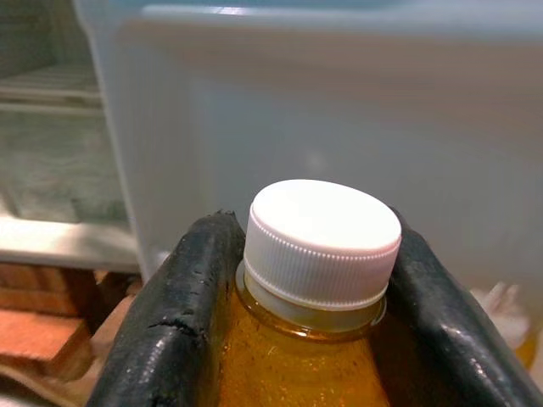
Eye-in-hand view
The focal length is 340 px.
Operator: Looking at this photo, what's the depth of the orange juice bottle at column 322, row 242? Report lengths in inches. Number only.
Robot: 2.3
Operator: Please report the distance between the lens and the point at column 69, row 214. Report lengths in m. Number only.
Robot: 0.638
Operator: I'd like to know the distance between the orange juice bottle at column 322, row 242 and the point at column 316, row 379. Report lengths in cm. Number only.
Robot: 2.9
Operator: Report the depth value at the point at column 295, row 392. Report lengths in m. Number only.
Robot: 0.066
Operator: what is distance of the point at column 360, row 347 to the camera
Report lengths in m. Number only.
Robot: 0.067
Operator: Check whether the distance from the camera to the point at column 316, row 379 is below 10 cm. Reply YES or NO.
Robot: YES.
